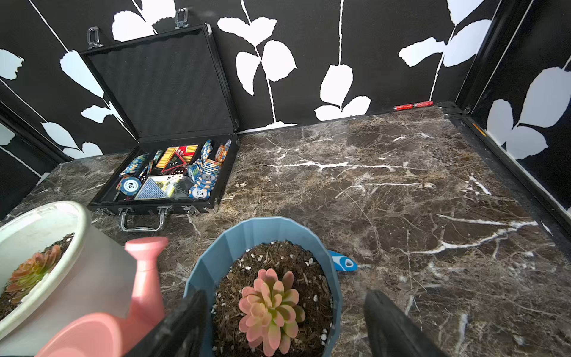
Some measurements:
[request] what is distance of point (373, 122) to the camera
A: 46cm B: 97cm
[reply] A
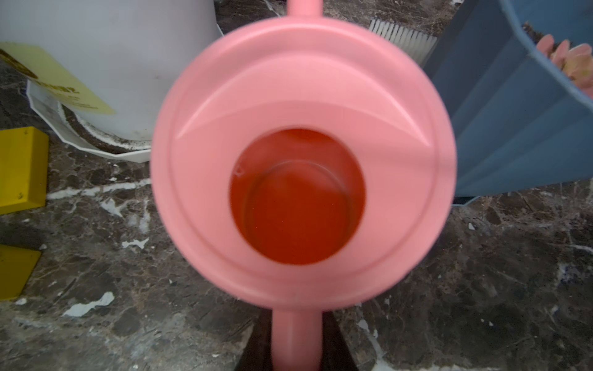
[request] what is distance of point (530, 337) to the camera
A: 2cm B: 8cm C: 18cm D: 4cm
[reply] C
